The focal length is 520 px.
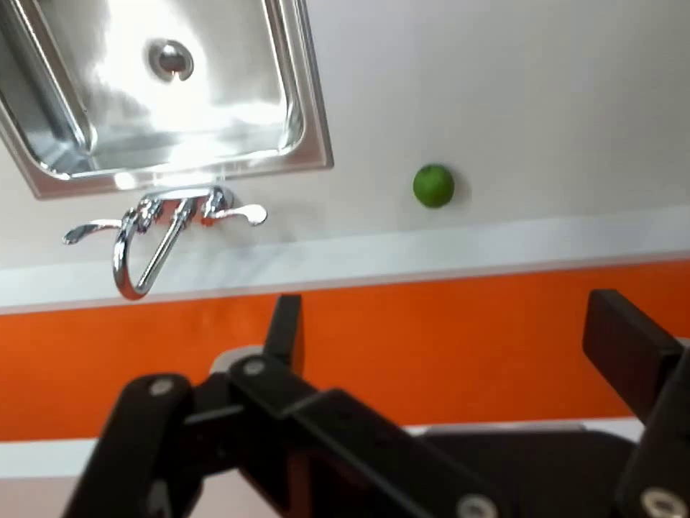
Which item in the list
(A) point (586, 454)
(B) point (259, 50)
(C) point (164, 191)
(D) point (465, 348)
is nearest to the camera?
(A) point (586, 454)

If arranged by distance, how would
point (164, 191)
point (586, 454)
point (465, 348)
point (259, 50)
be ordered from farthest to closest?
point (164, 191) > point (259, 50) > point (465, 348) > point (586, 454)

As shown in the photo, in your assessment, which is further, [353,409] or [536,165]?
[536,165]

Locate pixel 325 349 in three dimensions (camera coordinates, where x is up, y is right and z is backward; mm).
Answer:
(-120, -26, -702)

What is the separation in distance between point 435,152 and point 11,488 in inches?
25.15

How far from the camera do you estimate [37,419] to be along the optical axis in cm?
69.5

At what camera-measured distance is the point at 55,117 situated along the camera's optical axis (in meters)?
0.829

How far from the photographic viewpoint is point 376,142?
742 mm

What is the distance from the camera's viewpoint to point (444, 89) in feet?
2.270

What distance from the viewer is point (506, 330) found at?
2.215ft

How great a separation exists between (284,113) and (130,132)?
0.860 ft

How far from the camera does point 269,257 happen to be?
841 mm

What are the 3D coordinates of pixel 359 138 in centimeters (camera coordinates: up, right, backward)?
(17.0, 2.0, -73.9)

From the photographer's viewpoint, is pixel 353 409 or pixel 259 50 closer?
pixel 353 409

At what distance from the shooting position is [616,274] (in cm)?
71.5

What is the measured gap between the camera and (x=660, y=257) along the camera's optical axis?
0.722 meters

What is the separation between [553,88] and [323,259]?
0.401 m

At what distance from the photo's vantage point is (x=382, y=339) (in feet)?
2.283

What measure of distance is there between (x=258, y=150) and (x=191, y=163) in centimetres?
10.2

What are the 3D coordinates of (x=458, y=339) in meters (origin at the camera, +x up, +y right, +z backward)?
(-0.103, 0.146, -0.678)

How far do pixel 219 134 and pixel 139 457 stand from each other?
78.4 centimetres

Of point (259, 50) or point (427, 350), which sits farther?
point (259, 50)

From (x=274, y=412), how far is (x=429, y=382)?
0.565m
